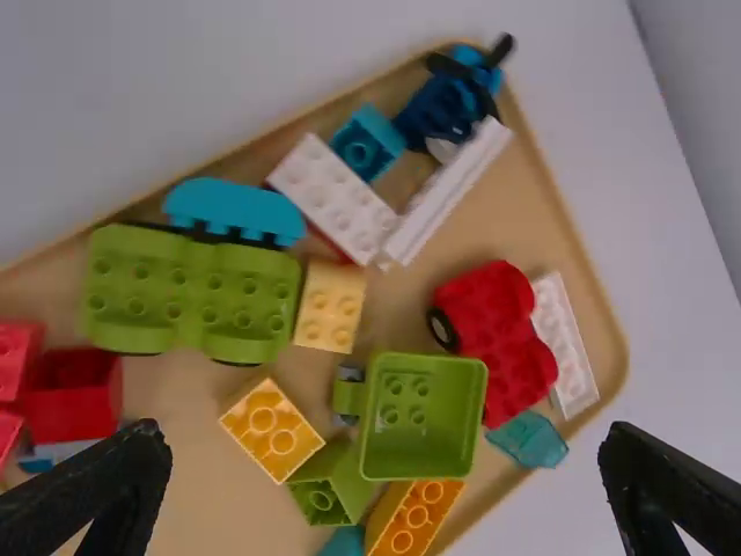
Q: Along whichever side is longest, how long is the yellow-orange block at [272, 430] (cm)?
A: 4.9cm
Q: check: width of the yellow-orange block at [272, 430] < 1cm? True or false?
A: false
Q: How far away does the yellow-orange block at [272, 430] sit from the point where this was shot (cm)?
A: 23.5cm
